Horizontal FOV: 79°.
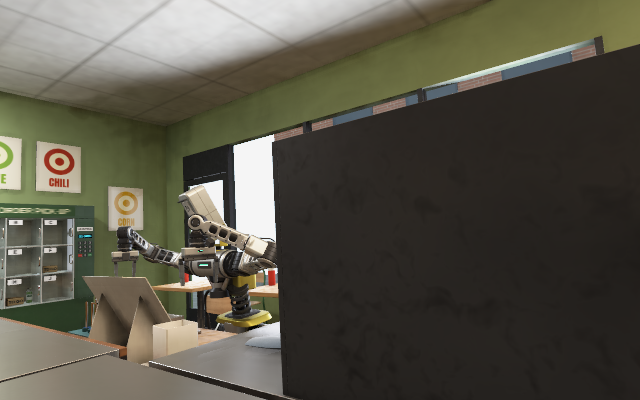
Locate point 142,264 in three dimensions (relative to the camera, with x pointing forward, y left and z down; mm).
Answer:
(5687, 2607, 947)

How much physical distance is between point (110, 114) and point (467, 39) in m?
4.794

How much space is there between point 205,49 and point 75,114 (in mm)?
2528

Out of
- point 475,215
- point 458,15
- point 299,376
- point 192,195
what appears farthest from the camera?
point 458,15

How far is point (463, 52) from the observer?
342.2 cm

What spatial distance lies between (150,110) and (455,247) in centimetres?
576.3

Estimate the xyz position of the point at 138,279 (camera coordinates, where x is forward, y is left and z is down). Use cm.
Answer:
(114.8, 53.8, 23.6)

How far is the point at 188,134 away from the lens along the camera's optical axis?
19.166 feet

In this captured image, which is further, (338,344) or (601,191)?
(338,344)

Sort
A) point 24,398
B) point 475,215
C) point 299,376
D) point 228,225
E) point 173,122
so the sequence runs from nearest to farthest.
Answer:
point 475,215
point 299,376
point 24,398
point 228,225
point 173,122

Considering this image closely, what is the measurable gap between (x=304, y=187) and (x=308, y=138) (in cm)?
7.9

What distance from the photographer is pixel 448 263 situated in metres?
0.478

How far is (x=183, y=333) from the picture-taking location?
42.14 inches

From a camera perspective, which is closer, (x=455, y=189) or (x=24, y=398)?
(x=455, y=189)

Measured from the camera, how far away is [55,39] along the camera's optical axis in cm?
351.5

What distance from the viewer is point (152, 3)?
3078 mm

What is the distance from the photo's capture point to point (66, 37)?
11.460 feet

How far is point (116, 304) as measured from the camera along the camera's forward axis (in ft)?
4.359

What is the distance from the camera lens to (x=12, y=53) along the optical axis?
371.6cm

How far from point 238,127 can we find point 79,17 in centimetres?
222.8

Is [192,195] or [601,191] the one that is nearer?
[601,191]

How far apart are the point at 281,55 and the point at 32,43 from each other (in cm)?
229.6

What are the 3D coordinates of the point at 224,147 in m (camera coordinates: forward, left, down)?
(5.324, 1.313, -0.722)
